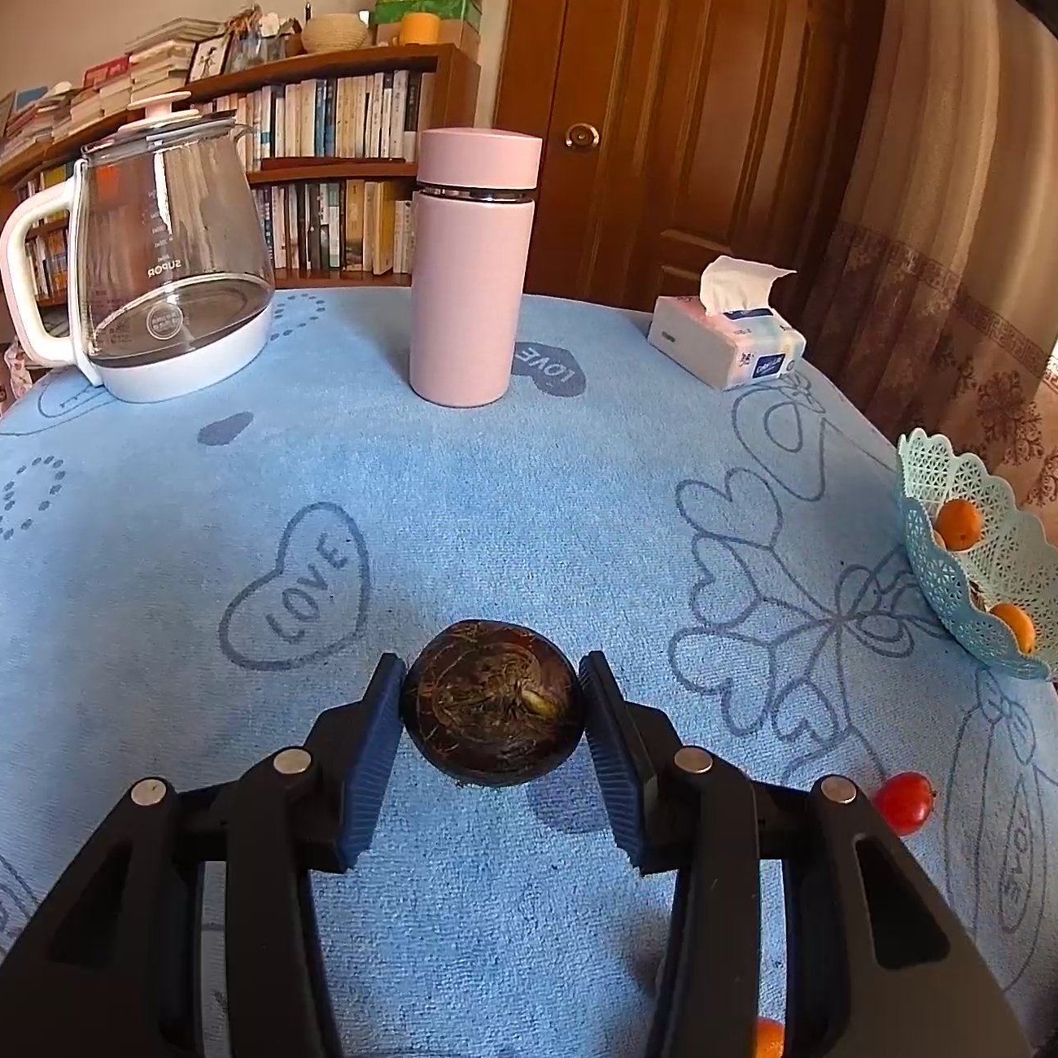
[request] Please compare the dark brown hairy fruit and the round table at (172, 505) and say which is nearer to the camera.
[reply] dark brown hairy fruit
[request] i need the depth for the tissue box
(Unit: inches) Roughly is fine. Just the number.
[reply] 13
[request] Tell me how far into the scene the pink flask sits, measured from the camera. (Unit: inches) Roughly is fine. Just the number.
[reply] 9
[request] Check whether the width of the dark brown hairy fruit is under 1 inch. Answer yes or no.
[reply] No.
